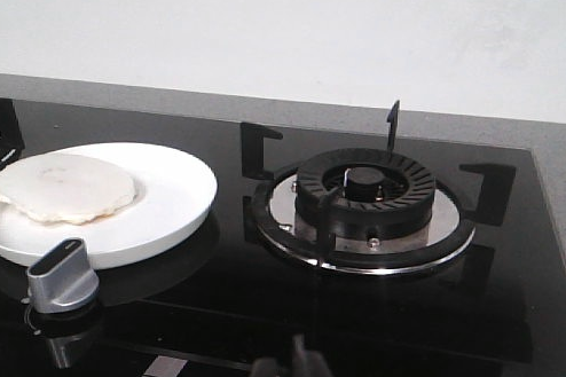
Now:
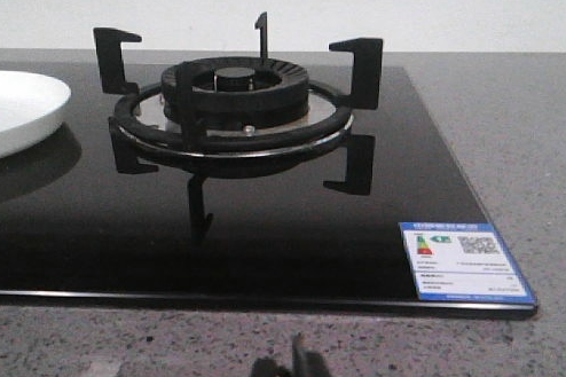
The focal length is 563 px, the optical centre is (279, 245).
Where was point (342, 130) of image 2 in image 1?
[462, 247]
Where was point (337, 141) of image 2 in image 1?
[455, 257]
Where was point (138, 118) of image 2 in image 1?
[273, 213]
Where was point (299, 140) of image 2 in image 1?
[420, 261]
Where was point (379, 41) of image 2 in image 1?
[512, 168]
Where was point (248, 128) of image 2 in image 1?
[373, 241]
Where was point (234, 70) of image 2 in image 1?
[364, 172]
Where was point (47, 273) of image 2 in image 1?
out of view
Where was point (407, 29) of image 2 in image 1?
[539, 99]
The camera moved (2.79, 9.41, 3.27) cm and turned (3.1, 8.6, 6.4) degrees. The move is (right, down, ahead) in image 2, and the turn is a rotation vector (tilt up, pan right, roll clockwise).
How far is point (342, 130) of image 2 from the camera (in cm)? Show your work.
Same point in image 1: (462, 247)
Lens distortion: small
Corrected for the turn = (462, 247) rotated by (-3.1, -8.6, -6.4) degrees = (373, 262)
Shift in y = 262 - 130 = 132 px
Pixels from centre = 262 - 245 = 17 px
Depth = (focal length · move down - pixels from centre · move ahead) / shift = (563 · 9.41 - 17 · 3.27) / 132 = (5297.83 - 55.59) / 132 = 5242.24 / 132 = 39.7 cm
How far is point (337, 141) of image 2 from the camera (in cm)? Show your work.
Same point in image 1: (455, 257)
Lens distortion: small
Corrected for the turn = (455, 257) rotated by (-3.1, -8.6, -6.4) degrees = (368, 272)
Shift in y = 272 - 141 = 131 px
Pixels from centre = 272 - 245 = 27 px
Depth = (focal length · move down - pixels from centre · move ahead) / shift = (563 · 9.41 - 27 · 3.27) / 131 = (5297.83 - 88.29) / 131 = 5209.54 / 131 = 39.8 cm
